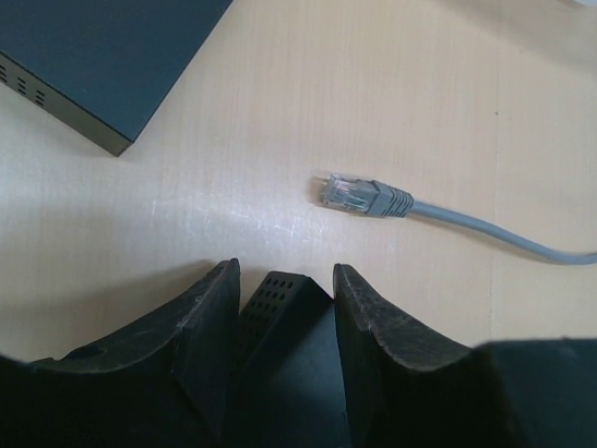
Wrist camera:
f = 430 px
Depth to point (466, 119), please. 9.1 in.
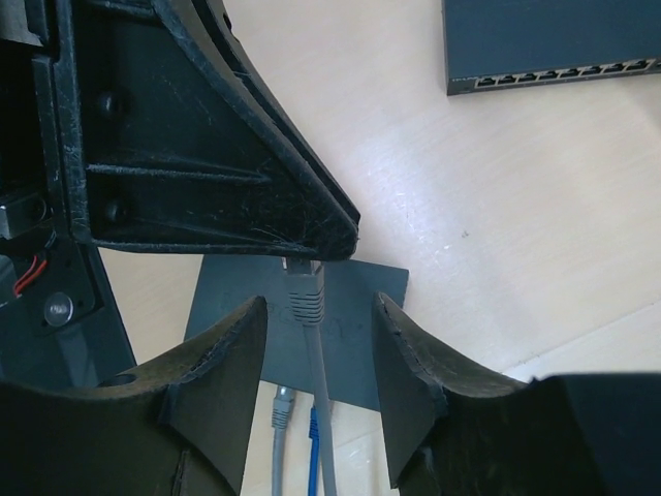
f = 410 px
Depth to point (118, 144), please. 4.4 in.
